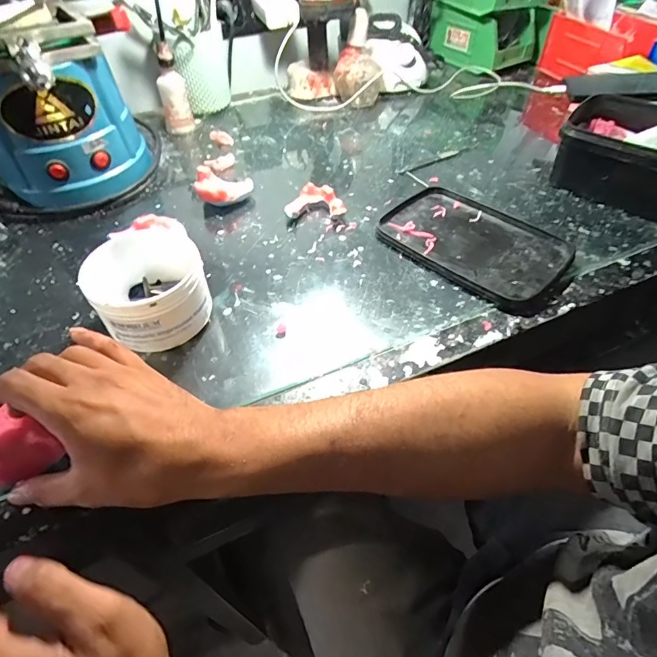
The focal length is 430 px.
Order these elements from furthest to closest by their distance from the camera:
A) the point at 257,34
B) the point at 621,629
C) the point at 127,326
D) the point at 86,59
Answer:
the point at 257,34
the point at 86,59
the point at 127,326
the point at 621,629

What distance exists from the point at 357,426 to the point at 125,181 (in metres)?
0.46

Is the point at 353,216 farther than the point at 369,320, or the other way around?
the point at 353,216

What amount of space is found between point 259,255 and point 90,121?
24.4cm

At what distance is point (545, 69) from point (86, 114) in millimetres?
739

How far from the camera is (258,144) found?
24.00 inches

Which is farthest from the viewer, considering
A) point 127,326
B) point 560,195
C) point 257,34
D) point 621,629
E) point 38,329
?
point 257,34

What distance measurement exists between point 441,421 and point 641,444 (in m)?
0.11

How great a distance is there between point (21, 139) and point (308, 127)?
14.52 inches

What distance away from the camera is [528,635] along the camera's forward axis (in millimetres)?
272

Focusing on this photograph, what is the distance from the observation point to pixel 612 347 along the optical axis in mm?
526

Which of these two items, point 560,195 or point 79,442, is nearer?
point 79,442

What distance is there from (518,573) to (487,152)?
48.9 centimetres

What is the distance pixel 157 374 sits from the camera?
30.3 centimetres

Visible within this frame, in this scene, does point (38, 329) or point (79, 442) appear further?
point (38, 329)

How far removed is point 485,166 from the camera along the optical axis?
0.54 m

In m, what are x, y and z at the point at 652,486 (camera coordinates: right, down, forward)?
(0.175, 0.085, 0.231)

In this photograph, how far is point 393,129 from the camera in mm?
725

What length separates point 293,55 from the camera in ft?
2.48

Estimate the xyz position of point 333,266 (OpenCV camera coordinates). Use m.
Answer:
(0.005, -0.063, 0.430)

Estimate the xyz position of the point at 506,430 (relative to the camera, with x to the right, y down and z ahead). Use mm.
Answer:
(112, 64, 269)

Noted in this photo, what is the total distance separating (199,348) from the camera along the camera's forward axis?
1.196ft

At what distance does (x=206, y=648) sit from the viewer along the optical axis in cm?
82.0
